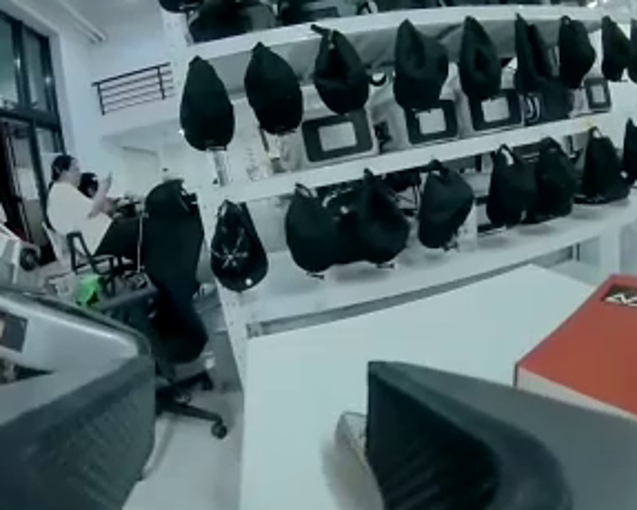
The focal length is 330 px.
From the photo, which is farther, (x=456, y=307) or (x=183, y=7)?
(x=183, y=7)

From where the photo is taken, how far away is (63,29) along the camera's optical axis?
3918 millimetres

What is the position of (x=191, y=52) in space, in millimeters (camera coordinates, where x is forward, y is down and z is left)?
(756, -549, 336)

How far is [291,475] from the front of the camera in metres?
0.32

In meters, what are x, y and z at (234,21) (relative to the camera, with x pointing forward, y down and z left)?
(0.856, -0.726, 0.247)

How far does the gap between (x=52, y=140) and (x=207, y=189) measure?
5.59 m

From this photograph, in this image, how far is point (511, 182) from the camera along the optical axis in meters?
0.94

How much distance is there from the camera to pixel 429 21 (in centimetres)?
84.2

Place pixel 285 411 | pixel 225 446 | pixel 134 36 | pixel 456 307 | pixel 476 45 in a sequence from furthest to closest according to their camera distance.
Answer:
pixel 134 36 → pixel 225 446 → pixel 476 45 → pixel 456 307 → pixel 285 411

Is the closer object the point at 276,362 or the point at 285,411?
the point at 285,411

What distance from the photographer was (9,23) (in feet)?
9.92

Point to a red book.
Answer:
[629,358]

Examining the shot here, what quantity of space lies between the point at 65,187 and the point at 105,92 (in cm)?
444.0

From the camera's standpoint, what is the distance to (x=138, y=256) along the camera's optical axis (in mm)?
1893

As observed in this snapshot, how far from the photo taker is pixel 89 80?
471.5 cm

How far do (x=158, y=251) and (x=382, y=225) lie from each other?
3.374 ft

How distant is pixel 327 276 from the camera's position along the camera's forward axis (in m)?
1.14

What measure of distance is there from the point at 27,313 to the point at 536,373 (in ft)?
1.30
